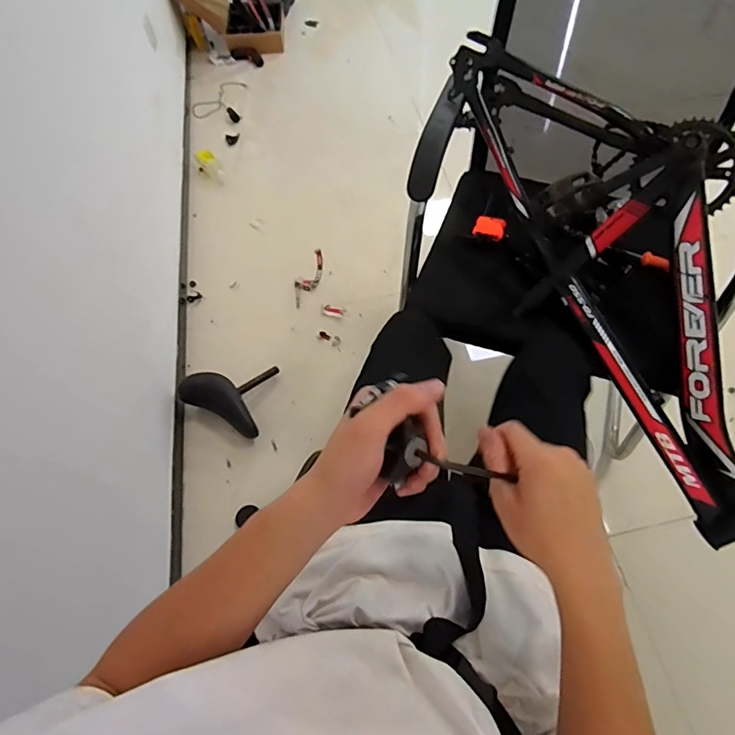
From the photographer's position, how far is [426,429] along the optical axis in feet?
1.093

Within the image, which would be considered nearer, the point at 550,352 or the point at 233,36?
the point at 550,352

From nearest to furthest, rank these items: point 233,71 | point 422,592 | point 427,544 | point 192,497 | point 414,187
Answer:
point 422,592
point 427,544
point 414,187
point 192,497
point 233,71

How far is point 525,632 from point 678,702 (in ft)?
2.377

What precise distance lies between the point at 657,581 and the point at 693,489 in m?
0.409

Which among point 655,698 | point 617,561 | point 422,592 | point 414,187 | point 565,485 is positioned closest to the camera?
point 565,485

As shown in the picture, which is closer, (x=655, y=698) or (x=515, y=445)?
(x=515, y=445)

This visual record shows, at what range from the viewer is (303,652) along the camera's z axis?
0.339m

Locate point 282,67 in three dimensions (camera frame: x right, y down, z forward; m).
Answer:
(-0.387, -1.384, 2.251)

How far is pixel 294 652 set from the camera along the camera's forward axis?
33.8 centimetres

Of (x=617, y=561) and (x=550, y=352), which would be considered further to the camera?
(x=617, y=561)

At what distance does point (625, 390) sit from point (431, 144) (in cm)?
48.3

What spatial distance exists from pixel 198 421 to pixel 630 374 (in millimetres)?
1013

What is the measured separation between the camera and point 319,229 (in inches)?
62.52

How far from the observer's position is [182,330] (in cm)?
133.4

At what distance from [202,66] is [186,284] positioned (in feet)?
4.213

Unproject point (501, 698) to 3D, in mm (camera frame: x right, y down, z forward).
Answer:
(108, 265, 369)

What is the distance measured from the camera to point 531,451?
0.365m

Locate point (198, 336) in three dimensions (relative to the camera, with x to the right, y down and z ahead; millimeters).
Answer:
(-471, -85, 1368)

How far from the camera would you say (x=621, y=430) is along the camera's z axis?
1088mm

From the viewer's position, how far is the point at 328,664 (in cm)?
33.3

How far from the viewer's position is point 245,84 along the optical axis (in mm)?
2182

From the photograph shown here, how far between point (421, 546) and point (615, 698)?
19.3 centimetres
